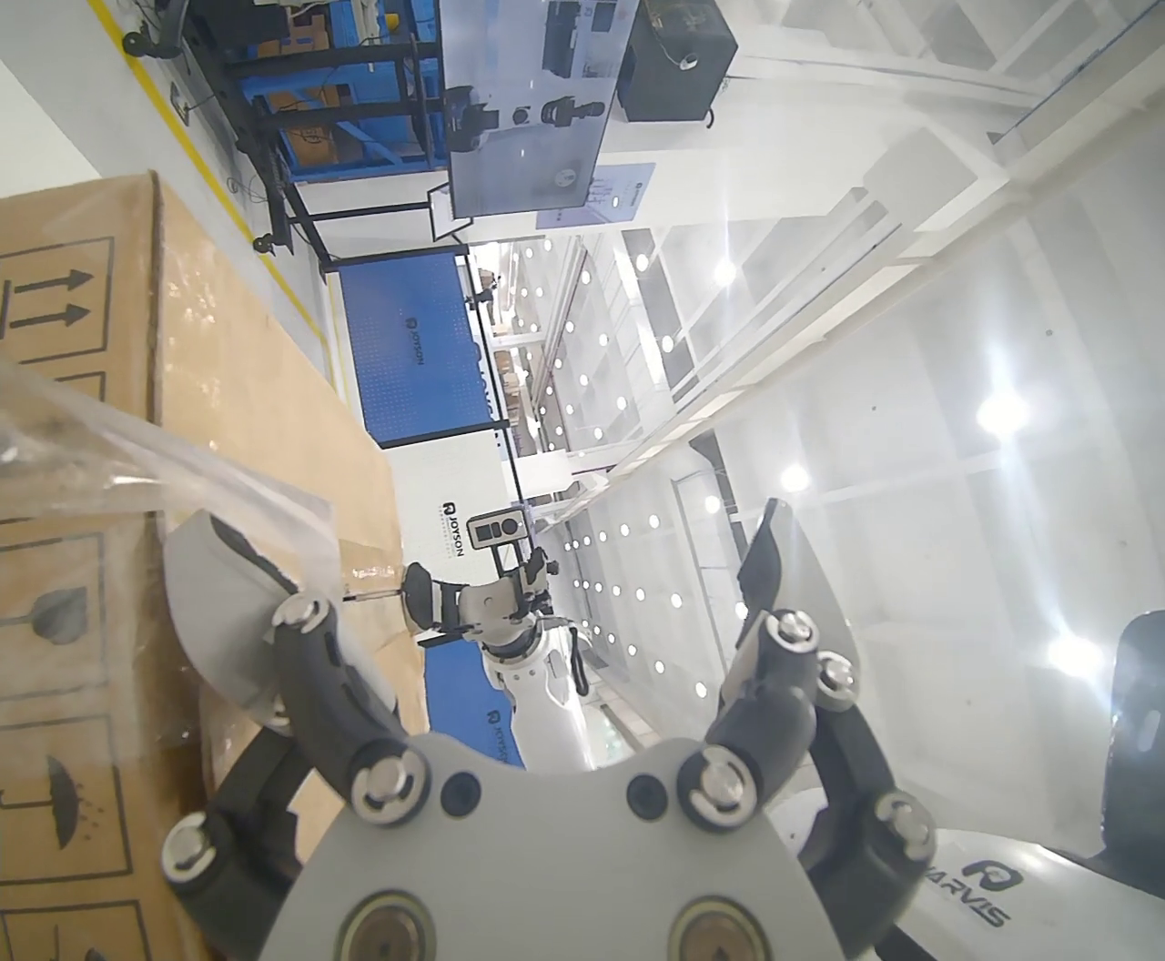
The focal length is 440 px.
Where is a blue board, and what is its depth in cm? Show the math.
Pixel: (414, 348)
Opposite edges: (353, 358), (470, 335)
Apparent size = √((470 − 353)² + (358 − 335)²) = 119 px
Real size ≈ 90.3 cm
Depth = focal length × real size ÷ apparent size = 440 × 90.3 ÷ 119 = 333.9 cm
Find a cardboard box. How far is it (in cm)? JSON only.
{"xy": [119, 301], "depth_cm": 9.8}
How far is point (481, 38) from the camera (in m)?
1.69
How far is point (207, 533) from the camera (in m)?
0.09
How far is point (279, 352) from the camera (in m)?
0.18
